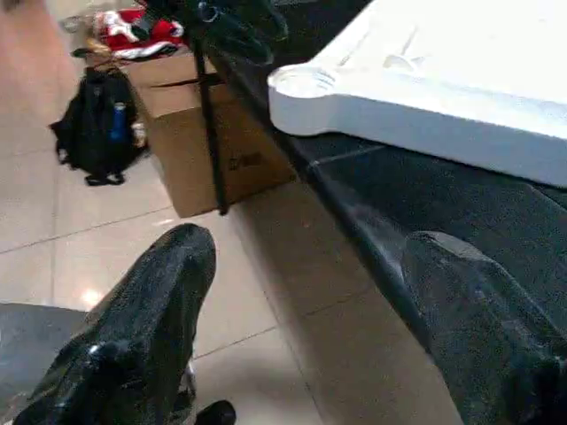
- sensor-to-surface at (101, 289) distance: 0.90 metres
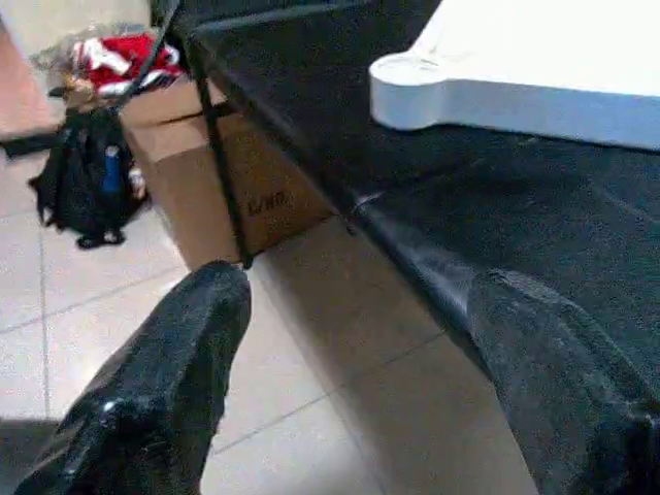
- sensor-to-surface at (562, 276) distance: 0.17 metres
